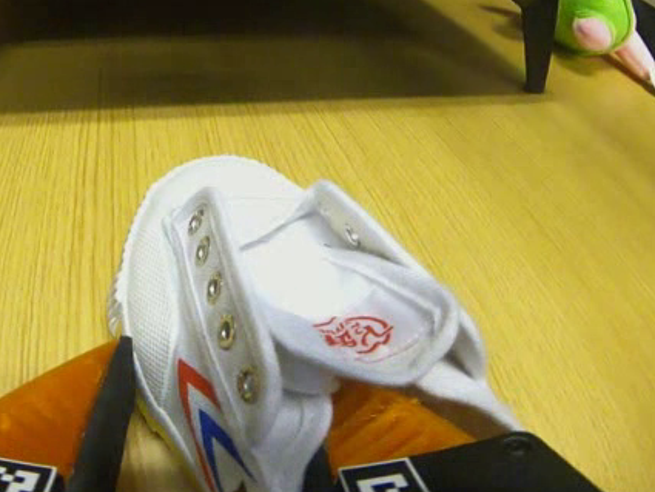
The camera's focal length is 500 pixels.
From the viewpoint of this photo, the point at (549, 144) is 32.2 centimeters away.
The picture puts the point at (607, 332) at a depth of 22.0 centimeters.
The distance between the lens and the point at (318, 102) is 30.4 centimeters.
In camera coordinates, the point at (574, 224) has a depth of 26.8 centimeters.
